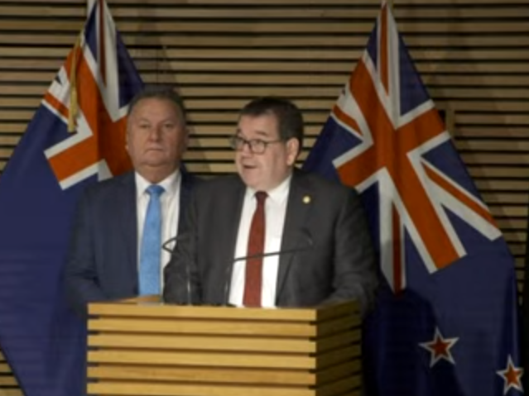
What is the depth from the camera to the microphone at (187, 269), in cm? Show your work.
Edge pixels: (185, 234), (188, 304)
True size across the view ≈ 25.5 cm
Size in pixels = sqrt((188 - 185)^2 + (304 - 234)^2) = 70 px
Focal length ≈ 3180 px
Depth = focal length * true size / size in pixels = 3180 * 25.5 / 70 = 1158.4 cm
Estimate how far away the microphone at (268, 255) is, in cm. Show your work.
Edge pixels: (225, 304), (312, 238)
True size across the view ≈ 39.7 cm
Size in pixels = sqrt((312 - 225)^2 + (304 - 238)^2) = 109 px
Depth = focal length * true size / size in pixels = 3180 * 39.7 / 109 = 1158.2 cm
